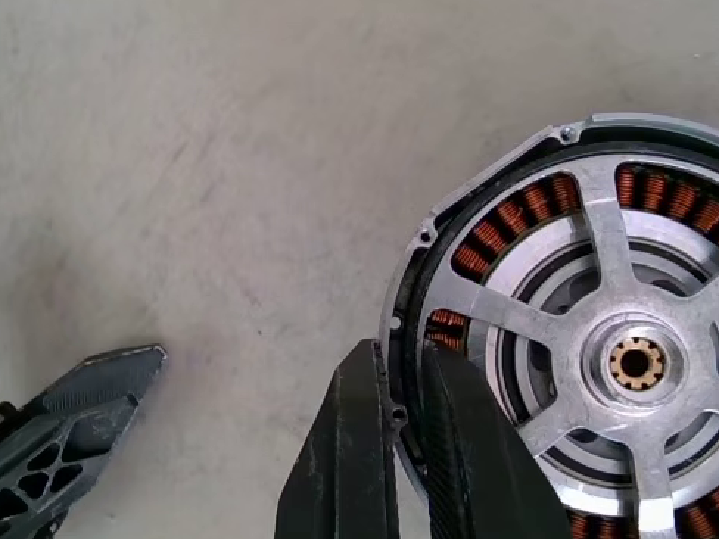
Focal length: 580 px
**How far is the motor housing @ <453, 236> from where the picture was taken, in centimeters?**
10.5 cm

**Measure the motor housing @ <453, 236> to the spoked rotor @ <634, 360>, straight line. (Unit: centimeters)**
3.6 cm

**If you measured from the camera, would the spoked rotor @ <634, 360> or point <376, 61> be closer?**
The spoked rotor @ <634, 360>

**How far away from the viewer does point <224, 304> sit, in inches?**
7.6 in

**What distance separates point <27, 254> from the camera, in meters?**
0.241 m

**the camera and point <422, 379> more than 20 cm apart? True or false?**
False

